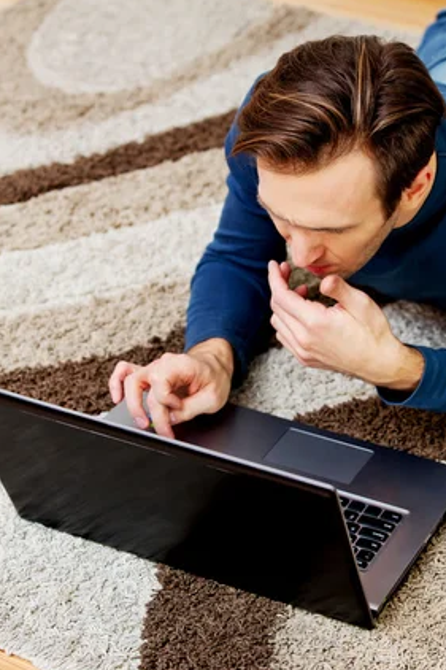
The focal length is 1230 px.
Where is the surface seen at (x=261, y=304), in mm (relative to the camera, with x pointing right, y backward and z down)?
(48, -1535, -39)

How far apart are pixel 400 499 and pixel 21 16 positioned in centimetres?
155

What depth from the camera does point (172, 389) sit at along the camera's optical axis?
134 cm

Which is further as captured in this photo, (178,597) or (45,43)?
(45,43)

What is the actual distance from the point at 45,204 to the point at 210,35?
64 centimetres

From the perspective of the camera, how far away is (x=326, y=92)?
3.93 ft

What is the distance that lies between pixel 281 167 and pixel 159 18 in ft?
4.43

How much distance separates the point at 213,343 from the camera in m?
1.45

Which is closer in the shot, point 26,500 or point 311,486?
point 311,486

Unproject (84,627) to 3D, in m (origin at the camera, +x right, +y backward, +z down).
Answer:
(-0.14, -1.25, 0.30)

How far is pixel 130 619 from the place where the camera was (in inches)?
49.2

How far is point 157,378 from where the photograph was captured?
1303 mm

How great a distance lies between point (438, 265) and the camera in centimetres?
144

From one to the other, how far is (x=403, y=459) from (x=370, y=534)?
122 mm

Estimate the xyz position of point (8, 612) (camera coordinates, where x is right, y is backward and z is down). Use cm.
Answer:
(-22, -127, 29)

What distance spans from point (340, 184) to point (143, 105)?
1.03 m

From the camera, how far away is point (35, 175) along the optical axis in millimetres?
1994

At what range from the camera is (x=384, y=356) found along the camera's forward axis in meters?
1.28

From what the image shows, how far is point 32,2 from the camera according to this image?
2.53m

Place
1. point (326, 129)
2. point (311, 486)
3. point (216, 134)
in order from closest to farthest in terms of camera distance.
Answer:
point (311, 486)
point (326, 129)
point (216, 134)

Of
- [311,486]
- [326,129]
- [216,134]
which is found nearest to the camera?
[311,486]

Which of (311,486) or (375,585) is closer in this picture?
(311,486)

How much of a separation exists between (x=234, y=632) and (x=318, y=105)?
0.53 metres
